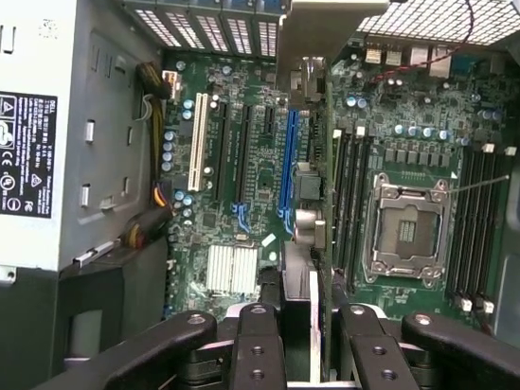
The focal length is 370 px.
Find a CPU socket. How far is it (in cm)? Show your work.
Location: (406, 228)
Edges: (401, 276), (411, 187)
Size in pixels = sqrt((411 - 401)^2 + (276 - 187)^2) = 90 px
Real size: about 8.3 cm
Distance from the camera = focal length * real size / size in pixels = 370 * 8.3 / 90 = 34.1 cm
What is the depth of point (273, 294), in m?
0.128
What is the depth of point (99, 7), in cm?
21.4
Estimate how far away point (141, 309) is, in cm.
26.7
